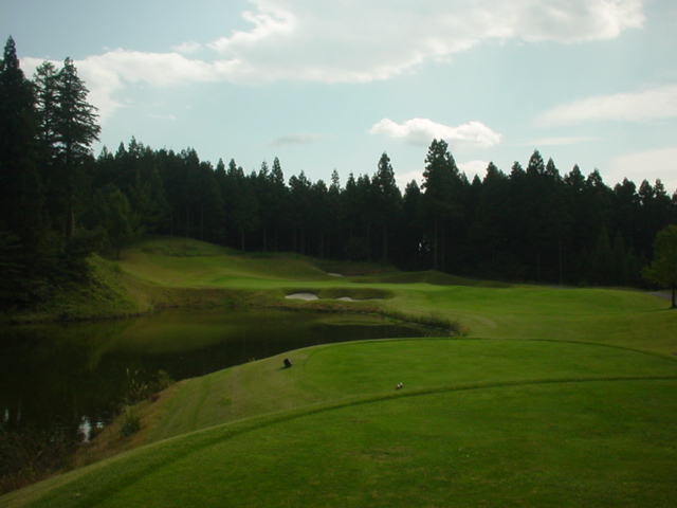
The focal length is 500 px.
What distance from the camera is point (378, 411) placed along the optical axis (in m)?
9.29

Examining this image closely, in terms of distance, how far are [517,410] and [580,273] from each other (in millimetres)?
62261

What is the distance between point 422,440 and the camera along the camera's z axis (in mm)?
7469

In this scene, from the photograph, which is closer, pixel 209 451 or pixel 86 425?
pixel 209 451

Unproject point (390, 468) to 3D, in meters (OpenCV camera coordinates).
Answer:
(0.68, 2.79, 6.48)

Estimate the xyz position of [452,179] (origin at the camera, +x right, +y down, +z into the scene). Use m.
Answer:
(17.26, -11.32, 75.50)

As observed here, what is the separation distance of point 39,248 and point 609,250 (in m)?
59.6

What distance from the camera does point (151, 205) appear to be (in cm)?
7700

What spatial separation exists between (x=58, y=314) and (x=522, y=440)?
115 ft

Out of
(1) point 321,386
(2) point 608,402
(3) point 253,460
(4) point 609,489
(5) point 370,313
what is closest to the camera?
(4) point 609,489

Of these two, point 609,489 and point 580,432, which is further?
point 580,432

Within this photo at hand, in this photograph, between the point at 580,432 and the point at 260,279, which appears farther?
the point at 260,279

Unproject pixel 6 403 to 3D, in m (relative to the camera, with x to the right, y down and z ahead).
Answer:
(-10.29, 4.64, 15.44)

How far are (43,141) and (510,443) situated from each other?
42.3 meters

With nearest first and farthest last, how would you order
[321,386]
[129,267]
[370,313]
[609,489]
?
[609,489] < [321,386] < [370,313] < [129,267]

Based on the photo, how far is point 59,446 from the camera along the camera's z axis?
39.6 feet

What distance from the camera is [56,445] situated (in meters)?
12.2

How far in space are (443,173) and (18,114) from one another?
53.9 m

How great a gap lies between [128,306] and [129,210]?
3310 cm

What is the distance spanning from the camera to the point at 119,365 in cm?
2080

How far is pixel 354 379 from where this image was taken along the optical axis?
13.5m

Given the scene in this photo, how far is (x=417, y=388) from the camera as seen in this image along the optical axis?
11.0m

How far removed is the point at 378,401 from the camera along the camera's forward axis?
32.8 feet
